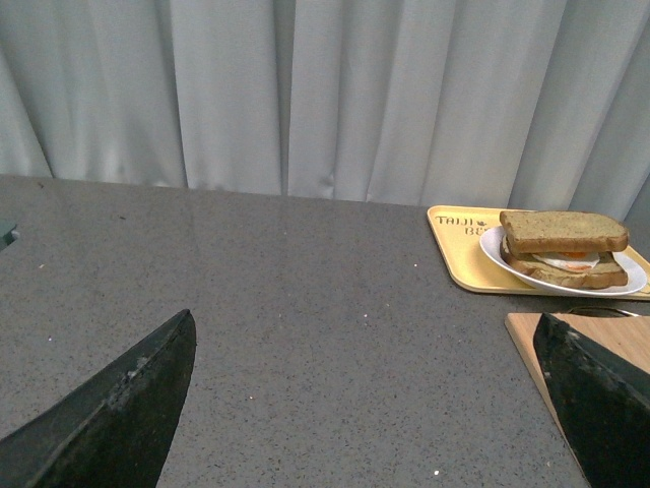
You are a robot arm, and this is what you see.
point column 57, row 271 ↔ point column 454, row 119 distance (cm): 61.8
point column 623, row 137 z-depth (cm): 67.2
sensor-to-point column 320, row 262 distance (cm): 57.6
depth at point column 478, row 228 (cm): 68.6
depth of point column 454, row 119 (cm): 64.8
